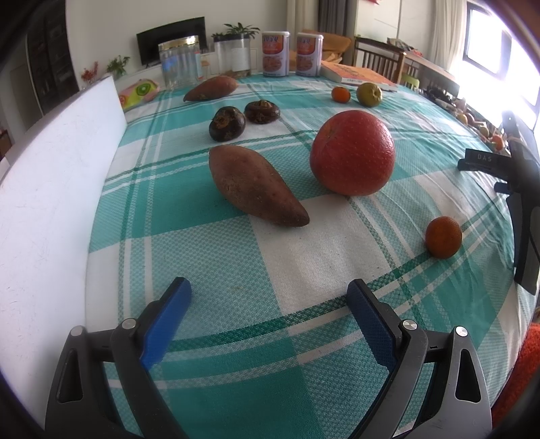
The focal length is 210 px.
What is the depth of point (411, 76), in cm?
137.4
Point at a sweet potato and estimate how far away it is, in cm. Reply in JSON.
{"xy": [253, 186], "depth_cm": 12.8}
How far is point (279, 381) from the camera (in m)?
0.08
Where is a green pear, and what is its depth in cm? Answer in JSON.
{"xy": [369, 95], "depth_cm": 28.0}
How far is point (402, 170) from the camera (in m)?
0.19
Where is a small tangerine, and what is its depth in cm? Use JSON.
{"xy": [443, 237], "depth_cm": 11.0}
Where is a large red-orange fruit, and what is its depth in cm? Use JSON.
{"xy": [353, 157], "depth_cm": 12.2}
